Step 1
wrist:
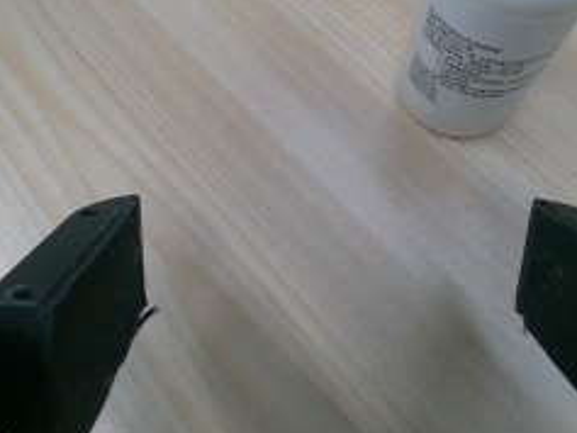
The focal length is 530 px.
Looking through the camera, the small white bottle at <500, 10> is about 92 millimetres away.
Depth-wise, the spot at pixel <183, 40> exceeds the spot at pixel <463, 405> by 31 millimetres.
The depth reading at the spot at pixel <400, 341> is 117 millimetres.
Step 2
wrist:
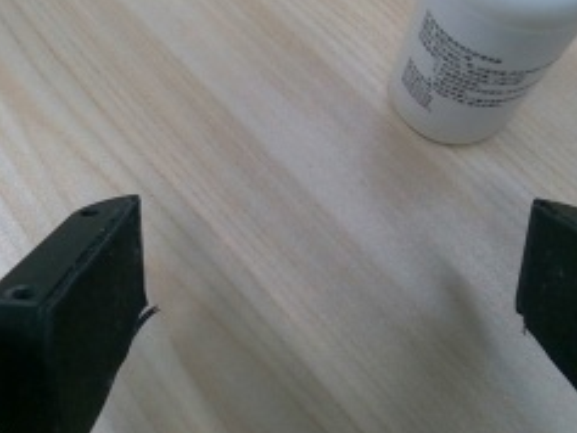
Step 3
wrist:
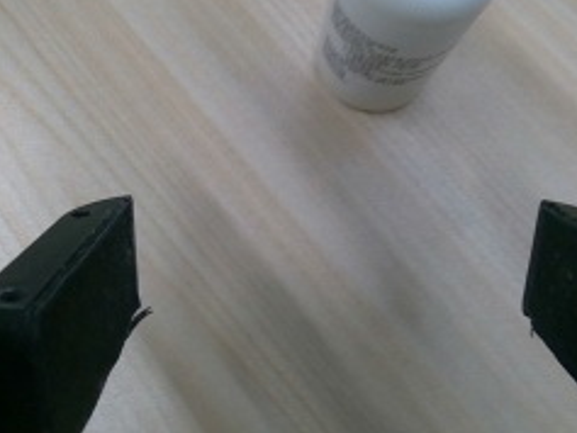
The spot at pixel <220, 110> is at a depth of 138 millimetres.
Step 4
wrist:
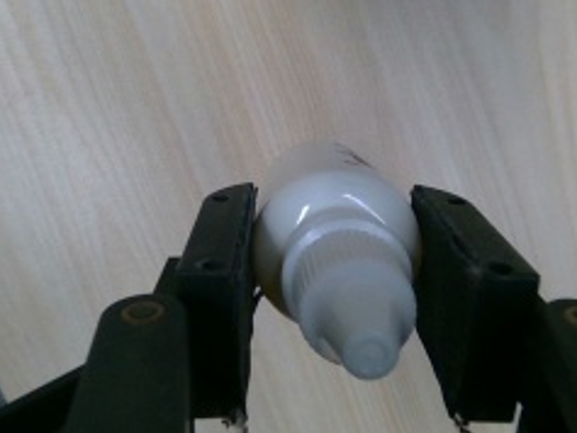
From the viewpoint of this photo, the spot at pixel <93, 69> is 190 millimetres away.
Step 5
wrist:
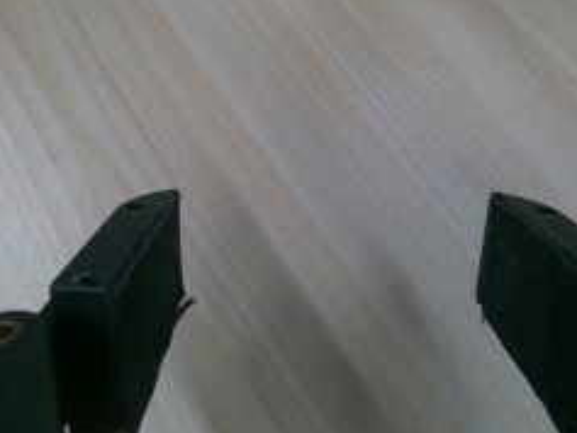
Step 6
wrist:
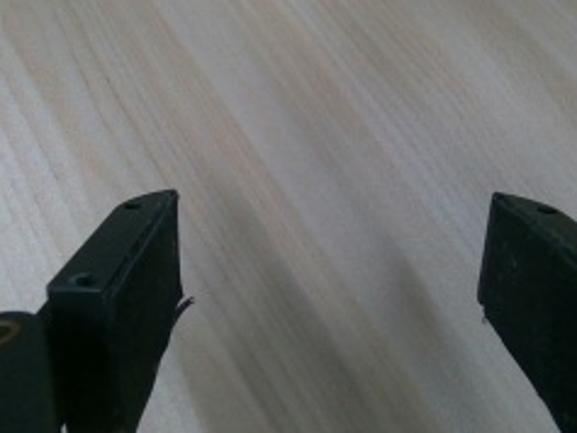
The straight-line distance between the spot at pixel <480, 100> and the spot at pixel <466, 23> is 24 millimetres.
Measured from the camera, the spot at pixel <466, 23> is 145 millimetres away.
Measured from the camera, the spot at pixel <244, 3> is 146 millimetres away.
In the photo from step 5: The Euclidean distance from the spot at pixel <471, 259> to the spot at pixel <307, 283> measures 41 millimetres.
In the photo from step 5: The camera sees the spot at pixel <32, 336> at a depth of 65 millimetres.
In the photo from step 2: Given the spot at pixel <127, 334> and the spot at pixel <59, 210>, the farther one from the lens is the spot at pixel <59, 210>.
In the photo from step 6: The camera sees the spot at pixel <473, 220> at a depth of 133 millimetres.
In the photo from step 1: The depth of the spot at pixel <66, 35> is 145 millimetres.
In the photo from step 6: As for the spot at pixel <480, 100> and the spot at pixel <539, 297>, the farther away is the spot at pixel <480, 100>.
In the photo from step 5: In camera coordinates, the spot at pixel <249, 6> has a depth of 148 millimetres.
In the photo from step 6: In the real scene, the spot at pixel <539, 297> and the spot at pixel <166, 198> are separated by 64 millimetres, point to point.
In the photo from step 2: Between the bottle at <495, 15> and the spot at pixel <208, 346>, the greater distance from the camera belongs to the spot at pixel <208, 346>.
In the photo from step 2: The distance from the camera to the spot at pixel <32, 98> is 130 millimetres.
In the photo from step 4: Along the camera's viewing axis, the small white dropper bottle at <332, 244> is 82 millimetres out.
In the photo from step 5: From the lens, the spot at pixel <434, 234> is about 134 millimetres away.
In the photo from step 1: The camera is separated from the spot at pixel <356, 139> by 134 millimetres.
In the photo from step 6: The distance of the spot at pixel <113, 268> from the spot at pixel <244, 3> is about 101 millimetres.
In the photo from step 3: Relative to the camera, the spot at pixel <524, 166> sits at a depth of 142 millimetres.
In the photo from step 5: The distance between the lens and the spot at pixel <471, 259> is 133 millimetres.
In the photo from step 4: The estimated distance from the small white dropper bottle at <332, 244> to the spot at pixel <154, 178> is 136 millimetres.
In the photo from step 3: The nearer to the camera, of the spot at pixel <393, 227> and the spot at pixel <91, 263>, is the spot at pixel <91, 263>.
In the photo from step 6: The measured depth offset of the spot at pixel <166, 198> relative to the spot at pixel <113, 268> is 24 millimetres.
